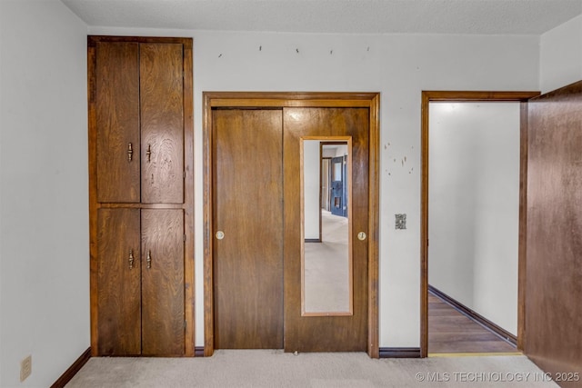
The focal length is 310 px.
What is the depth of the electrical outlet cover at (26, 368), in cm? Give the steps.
Edge pixels: (30, 355), (21, 382)
True span ~ 15.9 cm
Apparent span = sqrt((30 - 21)**2 + (382 - 355)**2) = 28 px
Depth = focal length * true span / apparent span = 310 * 15.9 / 28 = 176.0 cm
